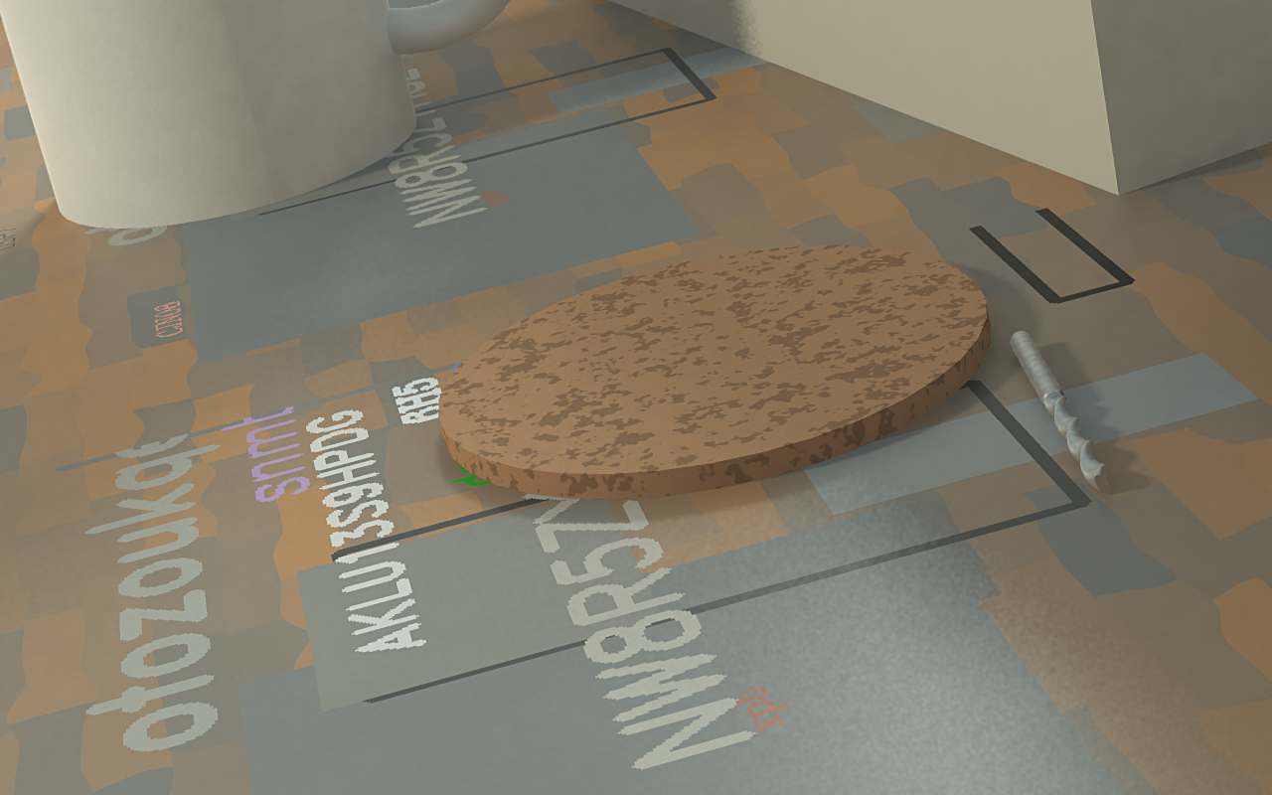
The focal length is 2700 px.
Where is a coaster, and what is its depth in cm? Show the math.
Pixel: (715, 372)
Edge pixels: (442, 430), (988, 313)
Size in pixels = sqrt((988 - 442)^2 + (430 - 313)^2) = 558 px
Real size: about 8.5 cm
Depth = focal length * real size / size in pixels = 2700 * 8.5 / 558 = 41.1 cm
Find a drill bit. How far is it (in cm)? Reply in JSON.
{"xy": [1057, 408], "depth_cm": 37.5}
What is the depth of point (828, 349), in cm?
41.0
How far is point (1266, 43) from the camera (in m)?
0.46
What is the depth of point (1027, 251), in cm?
44.3
